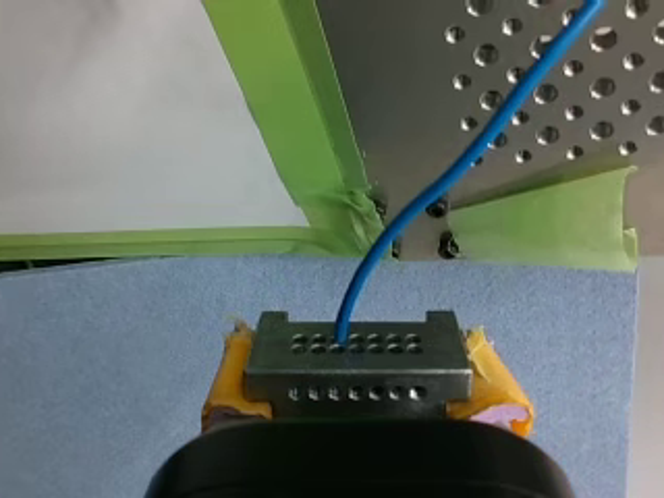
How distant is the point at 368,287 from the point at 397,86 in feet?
0.538

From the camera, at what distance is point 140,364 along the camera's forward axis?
1.507 ft

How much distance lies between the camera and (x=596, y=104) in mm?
241

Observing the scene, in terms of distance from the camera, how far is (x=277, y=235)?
0.356 metres

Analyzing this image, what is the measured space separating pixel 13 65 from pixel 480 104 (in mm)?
214

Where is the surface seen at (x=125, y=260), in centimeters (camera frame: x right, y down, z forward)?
(-13.4, 0.8, 40.8)

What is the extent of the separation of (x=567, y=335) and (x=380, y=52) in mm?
244

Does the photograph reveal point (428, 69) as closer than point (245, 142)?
Yes

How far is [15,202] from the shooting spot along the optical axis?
0.385 m

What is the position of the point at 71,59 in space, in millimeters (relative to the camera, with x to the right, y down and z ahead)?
(-116, -84, 285)

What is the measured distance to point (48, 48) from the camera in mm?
284

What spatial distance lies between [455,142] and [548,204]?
0.052 m

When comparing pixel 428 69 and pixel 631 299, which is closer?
pixel 428 69

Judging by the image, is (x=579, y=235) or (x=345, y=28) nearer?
(x=345, y=28)

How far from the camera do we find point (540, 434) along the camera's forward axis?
46.0 cm

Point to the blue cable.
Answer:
(463, 169)

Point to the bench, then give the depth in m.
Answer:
(391, 94), 0.258 m

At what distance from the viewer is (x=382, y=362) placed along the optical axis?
11.2 centimetres

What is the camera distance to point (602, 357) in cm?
40.7
